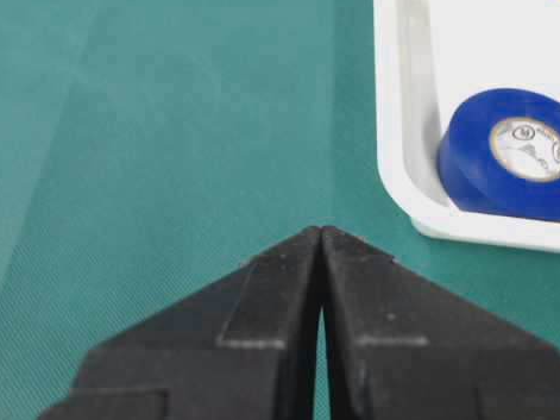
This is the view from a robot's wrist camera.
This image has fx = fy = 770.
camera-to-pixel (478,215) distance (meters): 0.291
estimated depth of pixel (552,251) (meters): 0.297
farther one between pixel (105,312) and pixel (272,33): pixel (272,33)
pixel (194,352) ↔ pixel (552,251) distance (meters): 0.245
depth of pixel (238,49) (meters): 0.380
